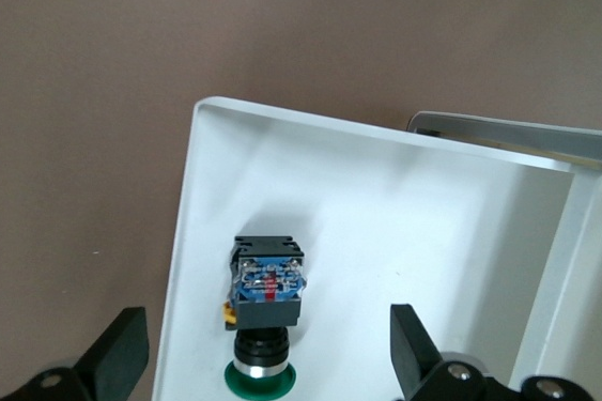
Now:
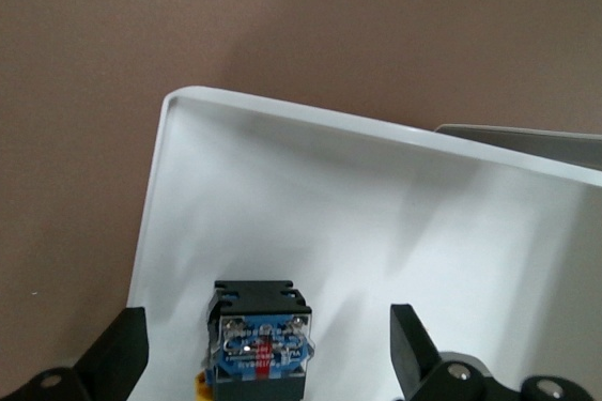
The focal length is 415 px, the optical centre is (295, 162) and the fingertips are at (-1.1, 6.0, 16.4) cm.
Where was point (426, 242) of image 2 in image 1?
[401, 204]
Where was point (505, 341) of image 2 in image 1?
[465, 276]
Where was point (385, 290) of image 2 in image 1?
[367, 237]
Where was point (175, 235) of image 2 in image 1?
[206, 204]
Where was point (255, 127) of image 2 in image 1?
[268, 126]
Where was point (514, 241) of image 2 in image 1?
[472, 203]
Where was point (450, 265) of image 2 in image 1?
[418, 221]
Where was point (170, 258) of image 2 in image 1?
[203, 223]
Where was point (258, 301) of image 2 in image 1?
[266, 248]
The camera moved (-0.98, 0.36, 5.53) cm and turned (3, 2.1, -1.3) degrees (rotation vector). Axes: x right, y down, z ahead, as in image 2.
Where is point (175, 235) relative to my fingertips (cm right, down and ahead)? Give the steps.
Match in image 1: (206, 204)
Lens distortion: small
Without the rotation = (206, 204) rotated by (-3, -2.1, 1.3) degrees = (188, 224)
Parallax in x = 188 - 175 = 13 px
Pixels from centre = 188 - 295 = -107 px
Depth = (focal length * move right - pixels from centre * move ahead) / parallax = (415 * (-0.98) - (-107) * 5.53) / 13 = (-406.7 - (-591.71)) / 13 = 185.01 / 13 = 14.2 cm
Right of the camera = (x - centre x) * depth / focal length = (175 - 295) * 14.2 / 415 = -4.1 cm
Down from the camera = (y - centre y) * depth / focal length = (235 - 162) * 14.2 / 415 = 2.5 cm
From the fingertips = (right, down, depth) - fingertips = (-4.1, 2.5, 14.2) - (-1.1, 6.0, 16.4) = (-3.0, -3.5, -2.2) cm
Would closing now pinch that exact spot? no
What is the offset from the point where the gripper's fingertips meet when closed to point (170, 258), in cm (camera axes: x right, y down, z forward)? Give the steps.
Match in image 1: (203, 223)
Lens distortion: small
Without the rotation = (203, 223) rotated by (-3, -2.1, 1.3) degrees = (184, 244)
Parallax in x = 184 - 170 = 14 px
Pixels from centre = 184 - 295 = -111 px
Depth = (focal length * move right - pixels from centre * move ahead) / parallax = (415 * (-0.98) - (-111) * 5.53) / 14 = (-406.7 - (-613.83)) / 14 = 207.13 / 14 = 14.8 cm
Right of the camera = (x - centre x) * depth / focal length = (170 - 295) * 14.8 / 415 = -4.5 cm
Down from the camera = (y - centre y) * depth / focal length = (258 - 162) * 14.8 / 415 = 3.4 cm
From the fingertips = (right, down, depth) - fingertips = (-4.5, 3.4, 14.8) - (-1.1, 6.0, 16.4) = (-3.4, -2.6, -1.6) cm
Would closing now pinch that exact spot? no
